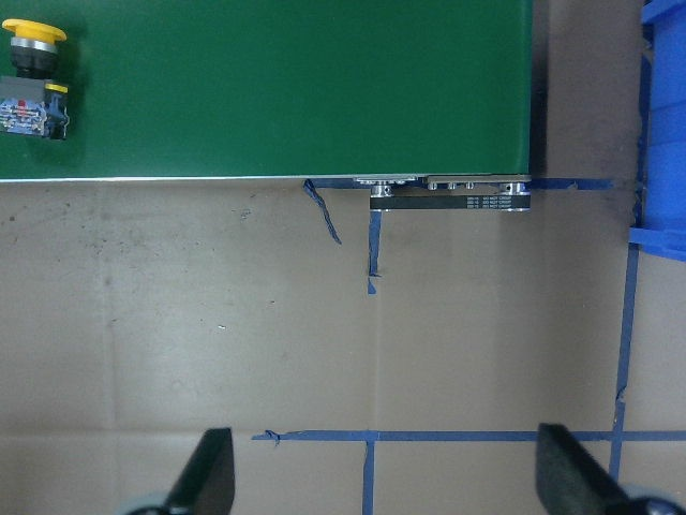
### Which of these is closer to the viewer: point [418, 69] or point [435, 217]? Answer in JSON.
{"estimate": "point [418, 69]"}

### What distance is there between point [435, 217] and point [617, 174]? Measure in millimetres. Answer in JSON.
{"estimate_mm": 168}

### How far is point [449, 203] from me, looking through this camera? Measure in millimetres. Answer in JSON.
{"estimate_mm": 389}

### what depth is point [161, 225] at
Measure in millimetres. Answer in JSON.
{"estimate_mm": 449}

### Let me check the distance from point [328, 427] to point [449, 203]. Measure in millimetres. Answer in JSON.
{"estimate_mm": 243}

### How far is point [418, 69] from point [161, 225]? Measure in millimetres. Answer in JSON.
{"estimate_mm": 261}

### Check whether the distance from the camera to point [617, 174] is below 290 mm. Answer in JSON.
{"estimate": false}

